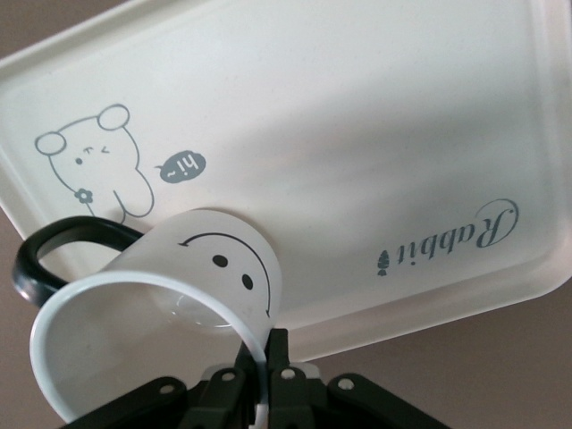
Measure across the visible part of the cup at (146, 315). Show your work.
Real span ≈ 9.5 cm
Edges: (37, 315), (276, 315)
Span in the image = 276 − 37 = 239 px
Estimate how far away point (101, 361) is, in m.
0.166
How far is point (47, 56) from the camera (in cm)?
17.9
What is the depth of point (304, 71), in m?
0.178
